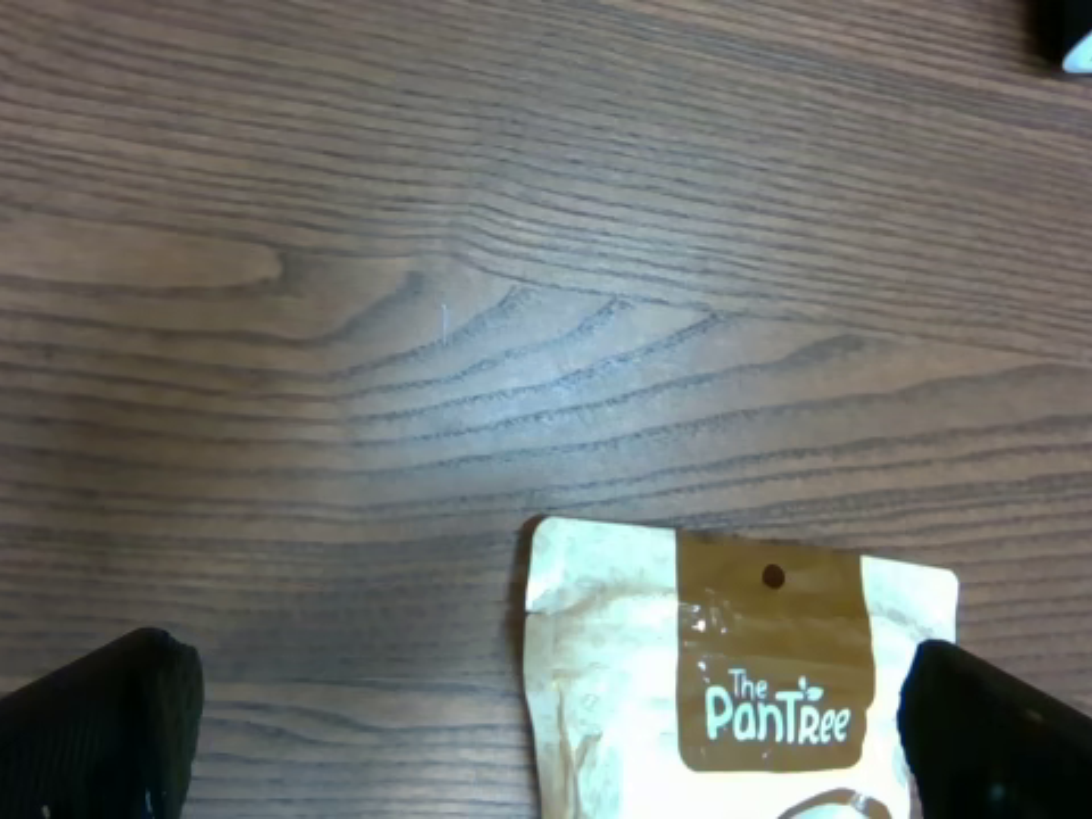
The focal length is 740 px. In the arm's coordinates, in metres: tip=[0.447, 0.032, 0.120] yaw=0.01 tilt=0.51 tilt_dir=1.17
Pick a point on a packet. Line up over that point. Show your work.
Packet: at (720, 647)
Spot straight below the gripper: (448, 527)
Offset right in the image ≈ 0.077 m
Offset up in the image ≈ -0.034 m
Image right, in the arm's axes = (cos(yaw), sin(yaw)) = (cos(0.01), sin(0.01)) = (1.000, 0.010)
Image up, in the arm's axes = (-sin(yaw), cos(yaw)) = (-0.010, 1.000)
Move = offset right · image right + offset up · image up = 0.077 · (1.000, 0.010) + (-0.034) · (-0.010, 1.000) = (0.077, -0.033) m
New position = tip + move = (0.447, 0.032) + (0.077, -0.033) = (0.524, -0.001) m
Distance to move = √(0.077² + (-0.033)²) = 0.084 m
Lined up to begin with (within 0.02 m)? 0.084 ≥ 0.02, so no
